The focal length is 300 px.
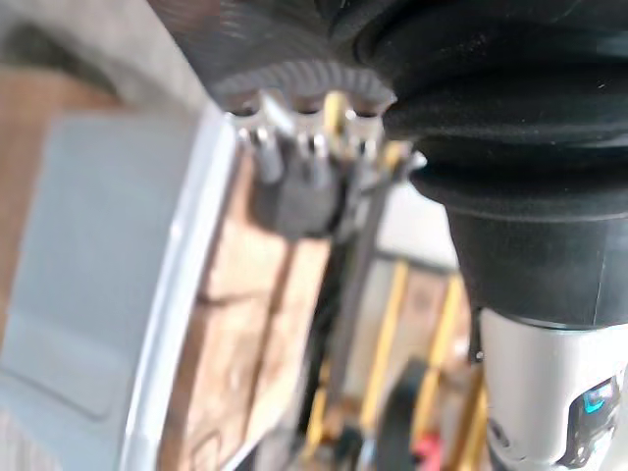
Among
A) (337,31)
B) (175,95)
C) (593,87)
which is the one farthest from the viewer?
(175,95)

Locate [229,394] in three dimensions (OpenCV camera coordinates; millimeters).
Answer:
(-128, 206, 407)

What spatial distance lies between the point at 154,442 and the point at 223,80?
1.117ft

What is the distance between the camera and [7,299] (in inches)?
15.69

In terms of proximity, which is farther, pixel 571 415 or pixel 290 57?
pixel 571 415

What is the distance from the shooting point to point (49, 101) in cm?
37.8

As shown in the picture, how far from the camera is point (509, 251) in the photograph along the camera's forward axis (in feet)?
0.281

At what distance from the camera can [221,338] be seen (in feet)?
1.137

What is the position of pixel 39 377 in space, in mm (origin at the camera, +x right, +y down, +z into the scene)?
(-356, 167, 371)

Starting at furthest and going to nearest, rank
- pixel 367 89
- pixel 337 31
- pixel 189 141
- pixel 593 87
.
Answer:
pixel 189 141, pixel 367 89, pixel 337 31, pixel 593 87

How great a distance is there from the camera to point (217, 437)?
0.405 meters

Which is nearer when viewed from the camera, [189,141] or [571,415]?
[571,415]

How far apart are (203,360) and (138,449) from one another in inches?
3.73

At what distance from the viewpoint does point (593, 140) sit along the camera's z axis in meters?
0.050

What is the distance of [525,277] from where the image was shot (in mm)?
89

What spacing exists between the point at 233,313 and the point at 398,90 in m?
0.335

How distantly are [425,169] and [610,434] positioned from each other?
0.144 metres

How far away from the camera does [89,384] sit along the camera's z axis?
1.100ft

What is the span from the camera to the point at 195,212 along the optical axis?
27.2cm

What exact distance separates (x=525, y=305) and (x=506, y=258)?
0.020 meters

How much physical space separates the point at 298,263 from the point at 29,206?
36.6cm

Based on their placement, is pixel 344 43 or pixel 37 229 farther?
pixel 37 229

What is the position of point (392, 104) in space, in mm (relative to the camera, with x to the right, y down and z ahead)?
(17, -34, 72)
